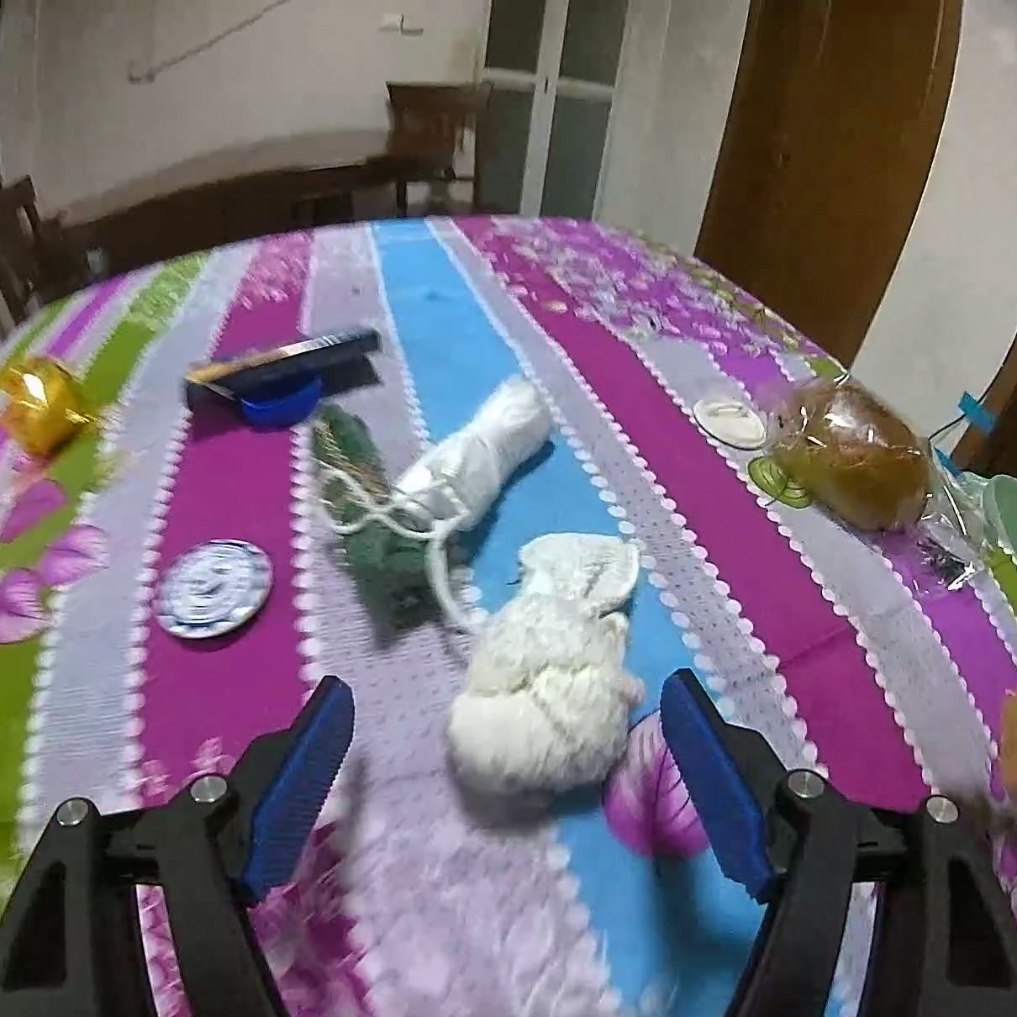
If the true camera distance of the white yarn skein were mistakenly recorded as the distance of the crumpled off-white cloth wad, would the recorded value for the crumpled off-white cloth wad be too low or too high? too high
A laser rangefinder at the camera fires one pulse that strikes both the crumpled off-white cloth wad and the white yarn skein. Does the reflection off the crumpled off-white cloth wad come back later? no
